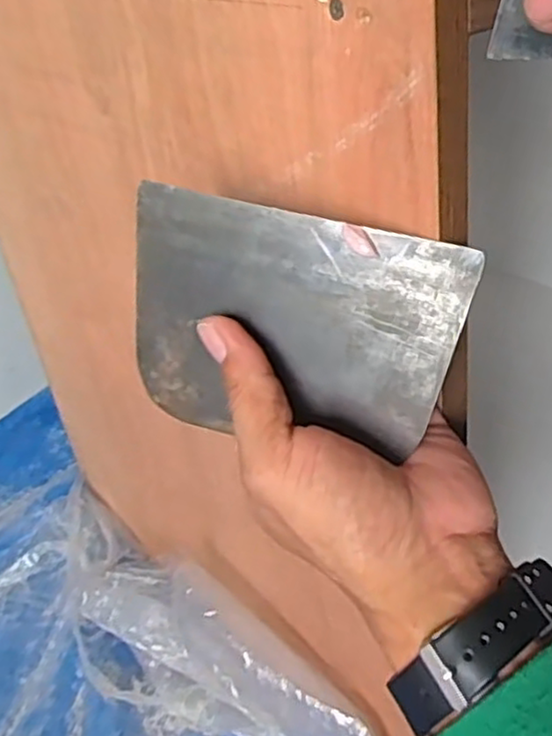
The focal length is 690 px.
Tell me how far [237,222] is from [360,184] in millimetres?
53

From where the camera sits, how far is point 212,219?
0.29 m

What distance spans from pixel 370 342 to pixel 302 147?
0.09 metres

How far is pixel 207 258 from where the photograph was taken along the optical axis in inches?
11.73

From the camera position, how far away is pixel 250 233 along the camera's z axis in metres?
0.29

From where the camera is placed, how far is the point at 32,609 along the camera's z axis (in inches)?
32.62

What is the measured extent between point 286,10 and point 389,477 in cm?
18.7

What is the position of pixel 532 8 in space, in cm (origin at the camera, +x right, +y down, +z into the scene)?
(8.3, -11.7, 20.0)

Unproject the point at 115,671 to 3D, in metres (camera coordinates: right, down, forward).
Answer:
(-0.141, 0.280, 0.751)

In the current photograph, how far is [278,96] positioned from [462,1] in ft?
0.33

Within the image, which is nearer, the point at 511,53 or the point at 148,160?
the point at 511,53

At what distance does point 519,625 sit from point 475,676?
0.02 metres

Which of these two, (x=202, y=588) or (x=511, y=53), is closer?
(x=511, y=53)

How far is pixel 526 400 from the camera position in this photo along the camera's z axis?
0.93 m

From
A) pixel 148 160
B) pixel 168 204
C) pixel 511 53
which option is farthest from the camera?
pixel 148 160

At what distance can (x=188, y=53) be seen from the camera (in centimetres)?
33.0

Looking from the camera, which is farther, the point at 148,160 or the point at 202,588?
the point at 202,588

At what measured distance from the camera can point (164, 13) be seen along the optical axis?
0.33m

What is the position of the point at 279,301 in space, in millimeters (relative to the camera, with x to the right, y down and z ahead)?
(4, -30, 290)

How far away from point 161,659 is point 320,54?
2.073 ft

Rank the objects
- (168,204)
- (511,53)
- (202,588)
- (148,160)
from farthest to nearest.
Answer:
(202,588) → (148,160) → (168,204) → (511,53)

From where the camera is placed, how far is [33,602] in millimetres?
833

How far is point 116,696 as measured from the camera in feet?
2.36
